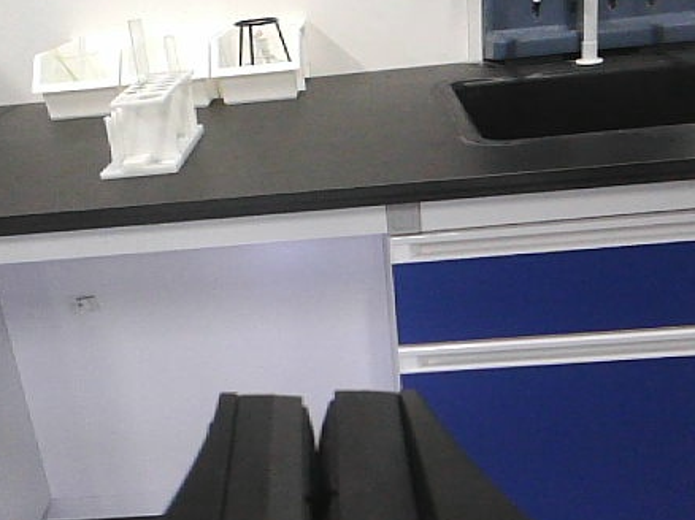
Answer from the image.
[request] How far back from the lens is the spot at pixel <183, 107>?
[reply] Approximately 1.10 meters.
[request] Is the distance from the camera to the spot at pixel <80, 484> greater than the distance to the spot at pixel <399, 105>?
[reply] Yep.
[request] For this image, is the camera closer to the spot at pixel <194, 297> or not, when compared with the spot at pixel <510, 184>?
[reply] Nope.
[request] Is the distance from the camera to the spot at pixel <232, 376> smaller than the distance from the camera to the spot at pixel <478, 485>?
[reply] Nope.
[request] Could you work out the distance between the spot at pixel <399, 105> and the spot at pixel <232, 376>?
[reply] Approximately 0.56 meters.
[request] Let me check the distance from the spot at pixel <510, 184> to the spot at pixel <478, 485>.
[reply] Approximately 0.80 meters.
